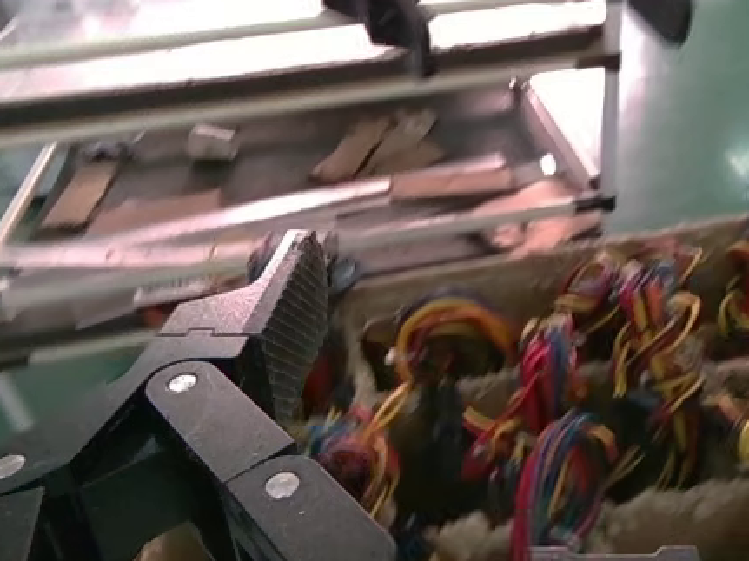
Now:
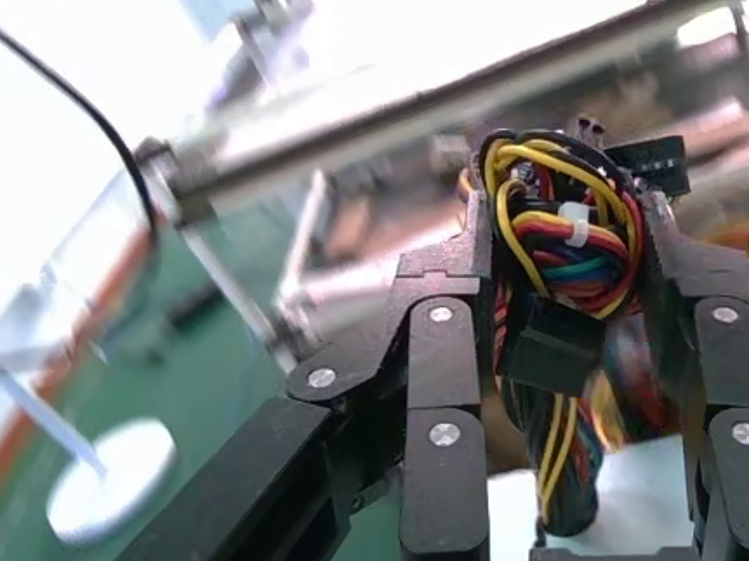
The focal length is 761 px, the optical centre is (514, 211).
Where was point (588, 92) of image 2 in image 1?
[365, 114]
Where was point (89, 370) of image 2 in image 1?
out of view
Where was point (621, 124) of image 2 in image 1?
[391, 154]
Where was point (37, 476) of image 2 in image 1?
out of view
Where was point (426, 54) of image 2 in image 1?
[207, 43]
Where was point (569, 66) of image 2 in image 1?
[349, 93]
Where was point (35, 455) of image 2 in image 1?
out of view
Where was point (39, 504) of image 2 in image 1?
out of view
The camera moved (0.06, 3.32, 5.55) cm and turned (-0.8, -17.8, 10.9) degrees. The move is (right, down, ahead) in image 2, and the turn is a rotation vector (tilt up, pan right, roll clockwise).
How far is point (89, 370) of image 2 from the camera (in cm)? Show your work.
Same point in image 1: out of view, so can't triangulate
Depth by eye ≈ 249.1 cm
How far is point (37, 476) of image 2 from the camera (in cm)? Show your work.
Same point in image 1: out of view, so can't triangulate
Depth by eye ≈ 209.0 cm
